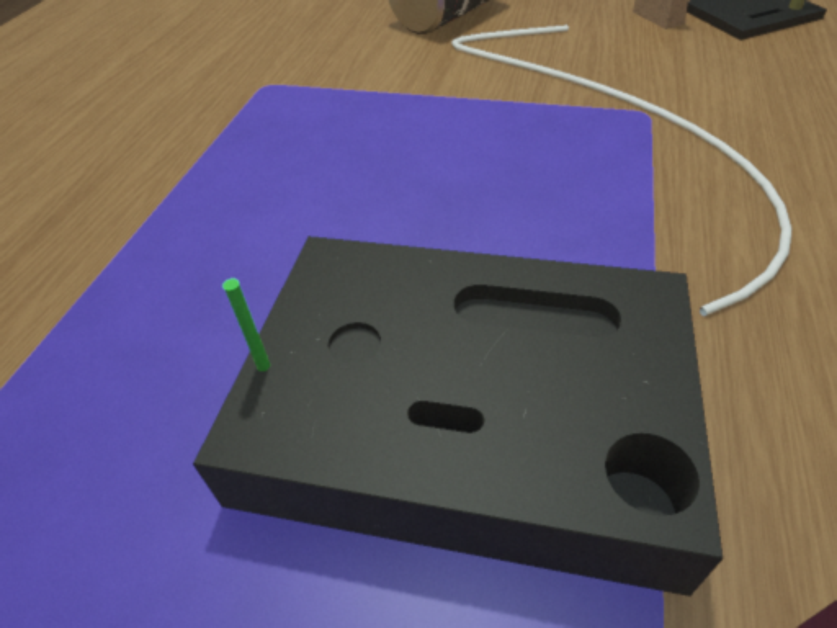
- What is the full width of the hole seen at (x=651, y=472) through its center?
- ~0.03 m.
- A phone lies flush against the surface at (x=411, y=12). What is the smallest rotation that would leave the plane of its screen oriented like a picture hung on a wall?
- ~0 deg.
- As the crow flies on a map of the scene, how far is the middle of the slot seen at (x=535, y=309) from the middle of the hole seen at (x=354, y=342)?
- ~0.09 m.
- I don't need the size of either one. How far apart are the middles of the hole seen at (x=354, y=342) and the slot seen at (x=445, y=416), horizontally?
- ~0.06 m.
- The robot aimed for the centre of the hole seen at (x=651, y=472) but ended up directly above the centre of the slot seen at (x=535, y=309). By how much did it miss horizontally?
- ~0.09 m.
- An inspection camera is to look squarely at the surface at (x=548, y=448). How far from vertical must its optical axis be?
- ~0 deg.
